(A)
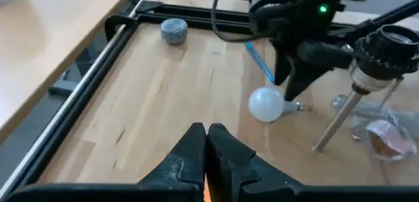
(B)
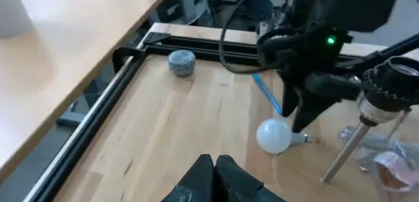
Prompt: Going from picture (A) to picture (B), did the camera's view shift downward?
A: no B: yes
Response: A

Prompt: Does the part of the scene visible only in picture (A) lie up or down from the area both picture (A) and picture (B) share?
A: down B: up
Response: A

